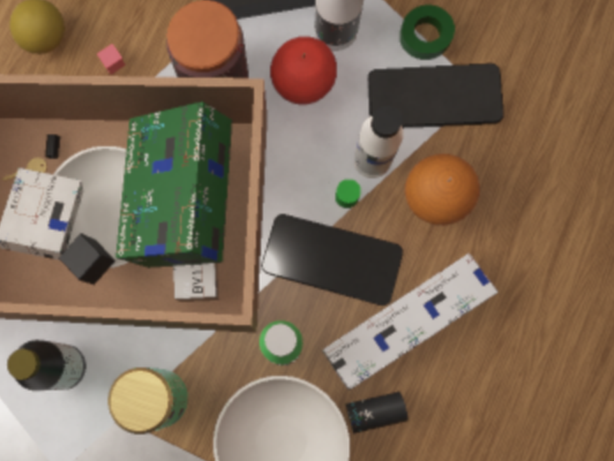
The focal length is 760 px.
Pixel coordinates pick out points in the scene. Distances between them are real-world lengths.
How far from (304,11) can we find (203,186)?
305 millimetres

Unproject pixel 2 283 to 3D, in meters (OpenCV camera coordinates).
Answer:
(-0.365, 0.064, 0.870)

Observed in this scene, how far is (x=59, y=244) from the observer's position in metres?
0.800

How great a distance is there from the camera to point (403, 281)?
88.5cm

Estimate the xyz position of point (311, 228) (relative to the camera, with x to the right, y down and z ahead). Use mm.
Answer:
(4, -2, 886)

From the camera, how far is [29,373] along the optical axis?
0.713 meters

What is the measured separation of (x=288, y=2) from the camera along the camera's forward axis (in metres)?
0.927

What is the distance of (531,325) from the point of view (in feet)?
2.881

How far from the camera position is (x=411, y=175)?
85.5 cm

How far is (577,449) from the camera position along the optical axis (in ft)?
2.799

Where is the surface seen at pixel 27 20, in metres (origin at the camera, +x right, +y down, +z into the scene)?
(-0.332, -0.250, 0.870)

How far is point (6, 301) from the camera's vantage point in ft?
2.841

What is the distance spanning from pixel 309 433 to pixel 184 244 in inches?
10.42

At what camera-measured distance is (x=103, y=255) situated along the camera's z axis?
798mm
